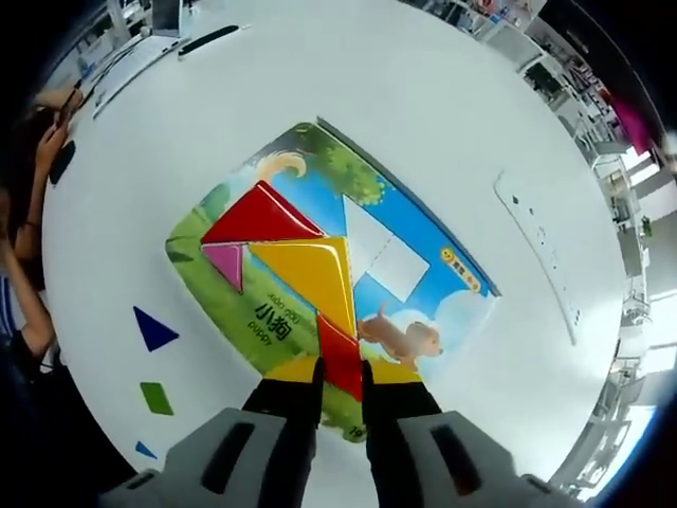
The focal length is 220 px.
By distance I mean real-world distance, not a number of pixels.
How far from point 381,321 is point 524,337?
0.598 ft

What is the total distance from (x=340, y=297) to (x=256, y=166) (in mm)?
106

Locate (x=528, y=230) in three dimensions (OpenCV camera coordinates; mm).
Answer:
(217, -29, 191)

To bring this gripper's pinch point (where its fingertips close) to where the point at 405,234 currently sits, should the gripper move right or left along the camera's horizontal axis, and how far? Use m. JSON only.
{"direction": "right", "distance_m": 0.030}

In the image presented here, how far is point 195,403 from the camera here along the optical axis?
0.12m

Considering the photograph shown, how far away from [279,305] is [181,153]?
17.6 centimetres

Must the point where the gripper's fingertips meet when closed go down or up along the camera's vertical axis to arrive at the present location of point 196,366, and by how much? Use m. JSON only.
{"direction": "down", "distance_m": 0.028}

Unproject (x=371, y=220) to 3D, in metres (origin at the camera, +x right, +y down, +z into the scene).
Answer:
(0.019, -0.022, 0.140)

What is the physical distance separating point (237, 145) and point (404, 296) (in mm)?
182

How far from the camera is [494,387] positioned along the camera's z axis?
152 mm

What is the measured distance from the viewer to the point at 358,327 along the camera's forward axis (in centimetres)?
12.1

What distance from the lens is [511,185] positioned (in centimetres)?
20.0

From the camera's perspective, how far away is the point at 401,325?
12.7 centimetres

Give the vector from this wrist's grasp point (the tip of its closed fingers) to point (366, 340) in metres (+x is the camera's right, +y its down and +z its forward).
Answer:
(0.003, -0.007, -0.007)

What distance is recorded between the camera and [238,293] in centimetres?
12.0

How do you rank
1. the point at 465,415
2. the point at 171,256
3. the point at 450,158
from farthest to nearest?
the point at 450,158
the point at 465,415
the point at 171,256

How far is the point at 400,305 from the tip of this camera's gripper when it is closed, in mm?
35

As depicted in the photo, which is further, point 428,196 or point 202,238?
point 428,196

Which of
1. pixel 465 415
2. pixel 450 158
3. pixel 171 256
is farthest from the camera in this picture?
pixel 450 158

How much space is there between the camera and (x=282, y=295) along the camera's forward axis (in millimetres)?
122

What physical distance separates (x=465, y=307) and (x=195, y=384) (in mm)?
209

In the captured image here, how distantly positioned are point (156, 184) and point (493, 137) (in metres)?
0.40

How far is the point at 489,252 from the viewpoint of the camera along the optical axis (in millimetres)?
175

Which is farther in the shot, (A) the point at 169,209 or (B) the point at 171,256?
(A) the point at 169,209

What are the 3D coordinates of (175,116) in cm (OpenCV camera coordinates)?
(-19.1, -15.9, 16.6)

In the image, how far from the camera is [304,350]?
0.12 metres
